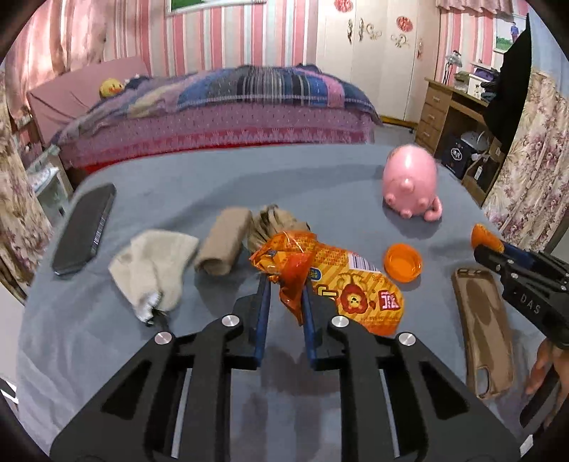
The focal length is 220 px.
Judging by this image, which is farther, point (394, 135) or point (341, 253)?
point (394, 135)

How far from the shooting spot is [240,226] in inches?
6.90

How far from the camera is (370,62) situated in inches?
71.04

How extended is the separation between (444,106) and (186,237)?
7.363 feet

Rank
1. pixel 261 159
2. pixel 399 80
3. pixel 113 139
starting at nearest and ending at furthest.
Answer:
1. pixel 261 159
2. pixel 113 139
3. pixel 399 80

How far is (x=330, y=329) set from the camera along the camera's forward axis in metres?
0.07

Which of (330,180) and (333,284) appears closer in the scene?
(333,284)

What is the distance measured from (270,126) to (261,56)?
207.9 centimetres

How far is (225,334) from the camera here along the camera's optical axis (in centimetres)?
6.9

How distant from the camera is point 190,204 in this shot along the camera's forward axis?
0.23 metres

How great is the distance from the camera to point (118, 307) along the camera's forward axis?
14.8cm

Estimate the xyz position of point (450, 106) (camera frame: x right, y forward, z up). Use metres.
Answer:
(1.478, 1.306, 1.060)

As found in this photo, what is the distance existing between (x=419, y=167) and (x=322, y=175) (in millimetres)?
129

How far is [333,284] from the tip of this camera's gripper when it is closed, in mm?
31

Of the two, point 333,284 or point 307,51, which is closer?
point 333,284

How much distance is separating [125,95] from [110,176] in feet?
5.95

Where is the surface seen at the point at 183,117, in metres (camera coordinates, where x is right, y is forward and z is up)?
(-0.505, 0.925, 0.549)

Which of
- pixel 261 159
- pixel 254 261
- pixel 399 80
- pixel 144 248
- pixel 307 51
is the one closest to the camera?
pixel 254 261

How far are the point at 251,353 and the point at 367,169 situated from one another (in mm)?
306

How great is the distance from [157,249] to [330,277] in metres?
0.15

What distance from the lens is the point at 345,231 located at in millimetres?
227

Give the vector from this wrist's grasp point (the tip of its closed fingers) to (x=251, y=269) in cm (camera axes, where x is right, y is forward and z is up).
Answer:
(-2.8, 6.0, -0.4)

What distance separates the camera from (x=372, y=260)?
201 millimetres

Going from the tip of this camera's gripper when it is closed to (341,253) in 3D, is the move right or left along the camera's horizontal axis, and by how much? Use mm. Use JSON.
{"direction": "right", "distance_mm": 40}

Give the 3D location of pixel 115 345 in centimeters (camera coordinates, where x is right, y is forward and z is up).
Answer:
(-14.2, 12.3, -10.1)

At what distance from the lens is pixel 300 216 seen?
0.788 ft

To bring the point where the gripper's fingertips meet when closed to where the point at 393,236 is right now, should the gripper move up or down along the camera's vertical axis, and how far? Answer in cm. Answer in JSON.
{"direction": "up", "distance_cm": 2.3}
